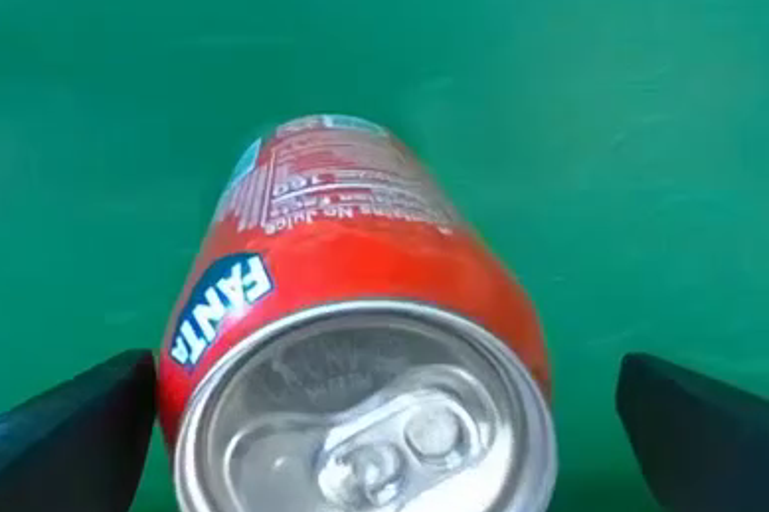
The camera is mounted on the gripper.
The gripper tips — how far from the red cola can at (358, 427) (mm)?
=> The fingertips are 17 millimetres from the red cola can at (358, 427).
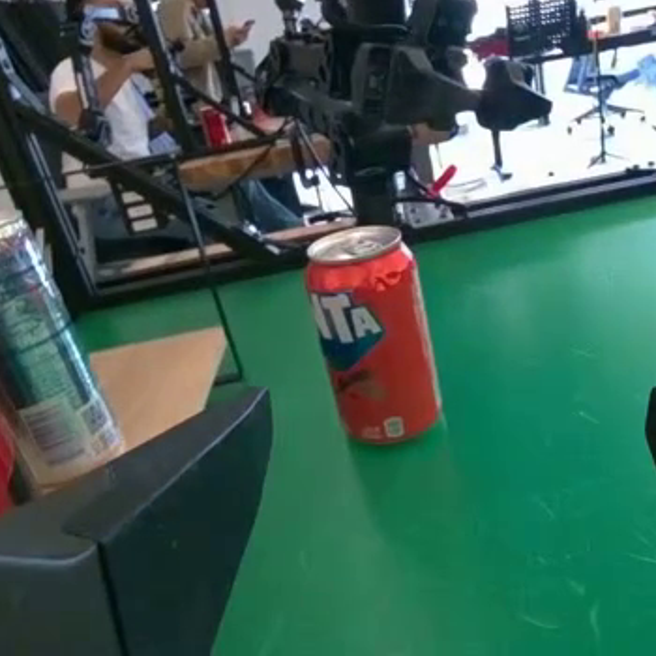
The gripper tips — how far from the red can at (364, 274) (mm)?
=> The fingertips are 227 millimetres from the red can at (364, 274).
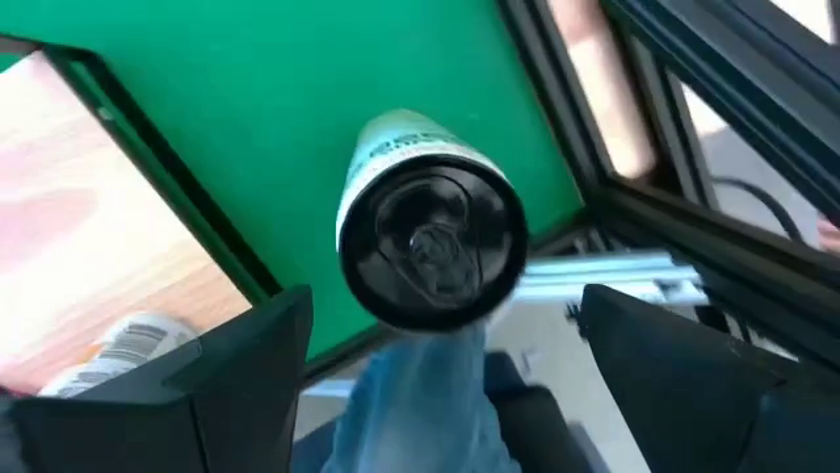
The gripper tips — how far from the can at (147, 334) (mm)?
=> The fingertips are 193 millimetres from the can at (147, 334).
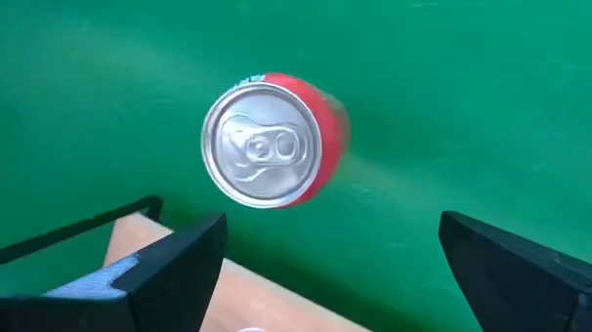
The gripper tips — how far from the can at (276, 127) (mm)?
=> The fingertips are 61 millimetres from the can at (276, 127).
